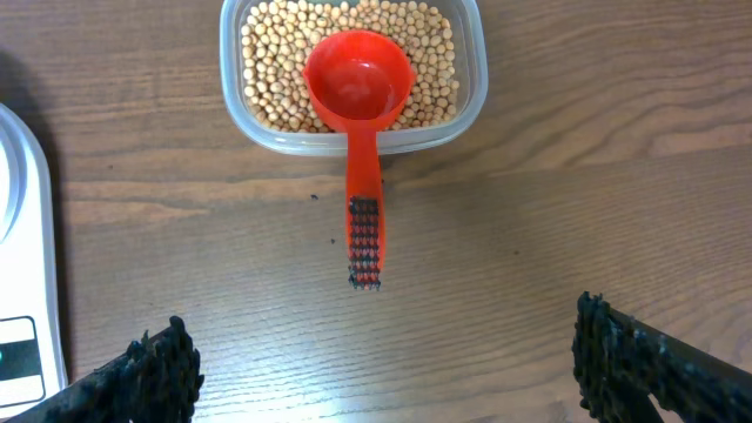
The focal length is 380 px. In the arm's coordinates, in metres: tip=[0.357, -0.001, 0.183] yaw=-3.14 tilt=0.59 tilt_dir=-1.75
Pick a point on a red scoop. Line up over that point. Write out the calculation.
Red scoop: pixel (358, 87)
Going straight down, the gripper lands at: (341, 295)
Error right in the picture ≈ 0.006 m
Error up in the picture ≈ 0.131 m
Picture right, in the arm's axes = (cos(yaw), sin(yaw)) = (cos(-3.14), sin(-3.14)) = (-1.000, -0.002)
Picture up, in the arm's axes = (-sin(yaw), cos(yaw)) = (0.002, -1.000)
Move = error right × picture right + error up × picture up = 0.006 × (-1.000, -0.002) + 0.131 × (0.002, -1.000) = (-0.006, -0.131) m
Goal = tip + move = (0.357, -0.001) + (-0.006, -0.131) = (0.351, -0.132) m
Distance to move = √((-0.006)² + (-0.131)²) = 0.131 m
Lined up before the move (within 0.02 m)? 0.131 ≥ 0.02, so no
